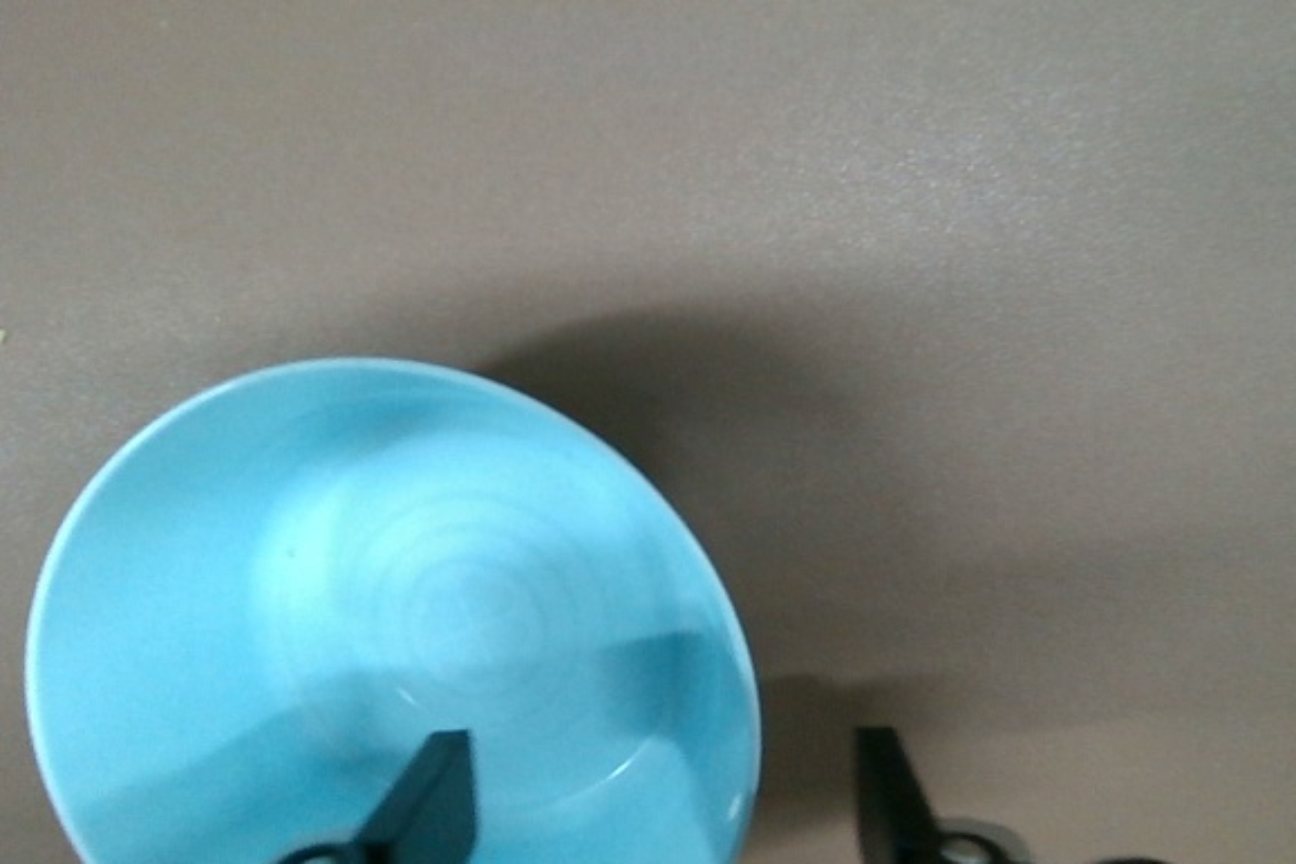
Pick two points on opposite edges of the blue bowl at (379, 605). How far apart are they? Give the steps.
True size ≈ 12.0 cm
Edges: (50, 549), (757, 783)
Size in the image = √((757 - 50)² + (783 - 549)²) = 745 px
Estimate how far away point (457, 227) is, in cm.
16.9
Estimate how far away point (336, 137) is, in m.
0.167
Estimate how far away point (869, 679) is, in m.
0.182
